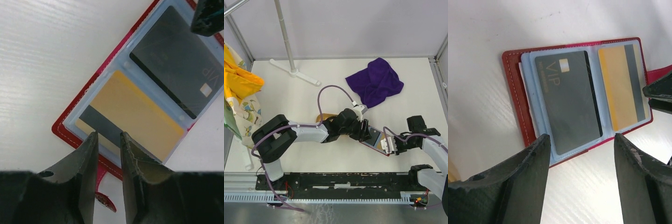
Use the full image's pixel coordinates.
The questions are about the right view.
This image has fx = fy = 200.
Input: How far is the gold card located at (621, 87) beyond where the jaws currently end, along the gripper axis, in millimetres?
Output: 74 mm
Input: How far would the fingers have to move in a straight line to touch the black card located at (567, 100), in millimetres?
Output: 43 mm
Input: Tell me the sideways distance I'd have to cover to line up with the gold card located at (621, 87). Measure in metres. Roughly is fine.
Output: right 0.04 m
